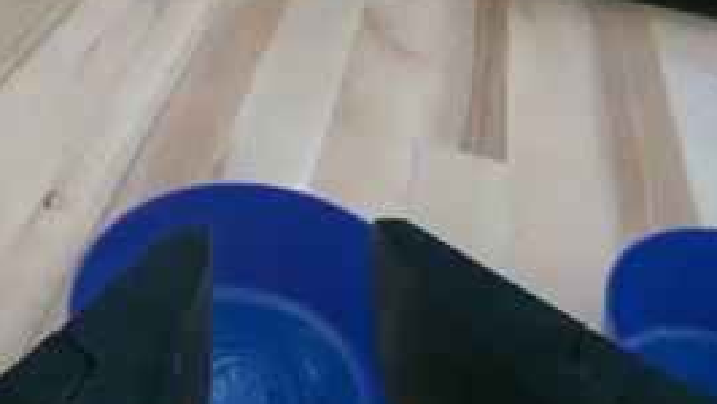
- Farther one, the spot at pixel [524, 211] or the spot at pixel [680, 251]?
- The spot at pixel [524, 211] lies farther out.
- The spot at pixel [680, 251] to the spot at pixel [119, 76], how far? Roughly is fine.
- I'd say 11 in.
- The spot at pixel [119, 76] or the spot at pixel [413, 367]: which one is farther away from the camera?
- I think the spot at pixel [119, 76].
- Give me the depth of the spot at pixel [92, 184]. Roughly is fine.
- 15 in, roughly.
